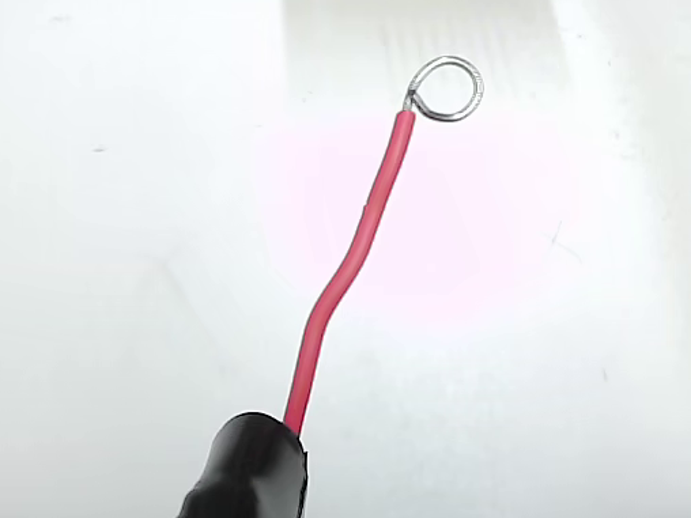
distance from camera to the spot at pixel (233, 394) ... 23.8 cm.
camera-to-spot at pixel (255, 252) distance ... 25.5 cm.
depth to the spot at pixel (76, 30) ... 28.6 cm.
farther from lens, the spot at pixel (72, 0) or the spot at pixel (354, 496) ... The spot at pixel (72, 0).
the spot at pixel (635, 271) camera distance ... 25.7 cm.
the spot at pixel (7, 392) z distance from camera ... 23.5 cm.
